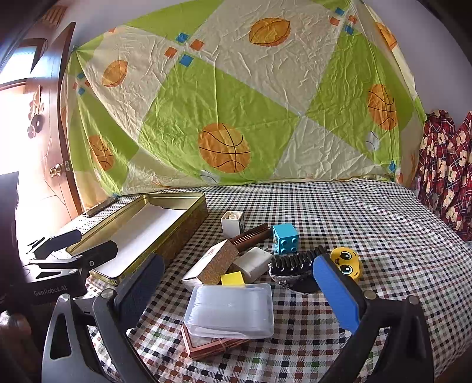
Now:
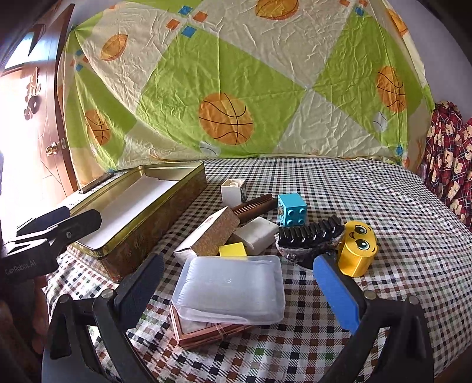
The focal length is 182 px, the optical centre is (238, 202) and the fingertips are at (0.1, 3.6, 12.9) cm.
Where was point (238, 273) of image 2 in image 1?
[236, 298]
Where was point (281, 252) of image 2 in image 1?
[274, 279]
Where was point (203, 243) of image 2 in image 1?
[207, 273]
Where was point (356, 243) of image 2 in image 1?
[340, 268]
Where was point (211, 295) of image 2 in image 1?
[215, 316]
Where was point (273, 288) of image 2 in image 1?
[266, 310]
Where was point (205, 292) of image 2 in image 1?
[210, 314]
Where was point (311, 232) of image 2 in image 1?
[299, 261]
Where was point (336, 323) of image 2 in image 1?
[322, 337]
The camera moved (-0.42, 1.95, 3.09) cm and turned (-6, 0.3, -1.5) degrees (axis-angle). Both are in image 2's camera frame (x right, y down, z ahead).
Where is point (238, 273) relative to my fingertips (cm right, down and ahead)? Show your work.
In image 1: (236, 298)
Lens distortion: too large to triangulate
Depth by eye ≈ 13.2 cm
Right of the camera ≈ 0.0 cm
Down from the camera ≈ 5.4 cm
Offset = (right, down, depth) - fingertips = (0.0, 5.4, 13.2) - (0.1, 3.6, 12.9) = (-0.1, 1.8, 0.3) cm
Between the fingers? maybe
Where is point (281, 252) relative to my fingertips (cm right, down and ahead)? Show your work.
In image 1: (274, 279)
Lens distortion: small
Corrected for the turn = (274, 279) rotated by (6, -0.3, 1.5) degrees = (270, 258)
Parallax in x = 270 - 281 = -11 px
Pixels from centre = 270 - 238 = 32 px
Depth = (focal length · move right - pixels from centre · move ahead) / parallax = (182 · (-0.42) - 32 · 3.09) / (-11) = (-76.44 - 98.88) / (-11) = -175.32 / (-11) = 15.9 cm
Right of the camera ≈ 4.0 cm
Down from the camera ≈ 4.5 cm
Offset = (right, down, depth) - fingertips = (4.0, 4.5, 15.9) - (0.1, 3.6, 12.9) = (3.9, 0.9, 3.0) cm
Between the fingers? no
